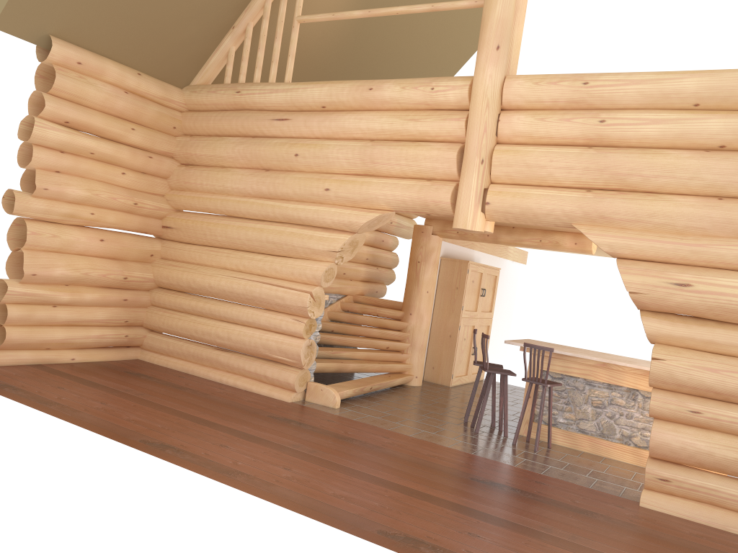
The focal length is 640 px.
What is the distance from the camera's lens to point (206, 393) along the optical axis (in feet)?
28.0

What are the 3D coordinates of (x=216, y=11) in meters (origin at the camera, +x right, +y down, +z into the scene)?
(-2.28, -3.96, 9.56)

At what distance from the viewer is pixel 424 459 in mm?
6925

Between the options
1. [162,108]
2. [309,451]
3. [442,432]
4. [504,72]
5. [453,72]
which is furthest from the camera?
[453,72]

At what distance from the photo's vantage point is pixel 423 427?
843 centimetres

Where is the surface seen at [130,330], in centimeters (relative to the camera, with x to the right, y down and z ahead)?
(-376, 85, 1009)

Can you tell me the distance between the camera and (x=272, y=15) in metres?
10.2

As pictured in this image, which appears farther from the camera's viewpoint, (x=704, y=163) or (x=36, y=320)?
(x=36, y=320)

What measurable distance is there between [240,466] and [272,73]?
19.9ft

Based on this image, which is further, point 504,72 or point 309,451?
point 504,72

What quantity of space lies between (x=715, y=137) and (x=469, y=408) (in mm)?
4725

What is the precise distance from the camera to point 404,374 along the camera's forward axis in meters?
11.4

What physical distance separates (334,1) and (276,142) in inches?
126

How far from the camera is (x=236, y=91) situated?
381 inches

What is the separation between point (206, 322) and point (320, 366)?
73.1 inches

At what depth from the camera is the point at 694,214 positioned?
253 inches

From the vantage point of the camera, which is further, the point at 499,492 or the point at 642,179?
the point at 642,179

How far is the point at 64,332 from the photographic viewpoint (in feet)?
29.8

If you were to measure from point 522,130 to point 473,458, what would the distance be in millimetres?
3825

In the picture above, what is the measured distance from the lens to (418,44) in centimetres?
1295

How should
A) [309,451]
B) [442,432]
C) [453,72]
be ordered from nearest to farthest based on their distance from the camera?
[309,451]
[442,432]
[453,72]

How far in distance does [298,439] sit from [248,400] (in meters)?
1.72

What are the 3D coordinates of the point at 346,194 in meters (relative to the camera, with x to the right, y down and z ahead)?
(-0.30, -1.09, 8.53)
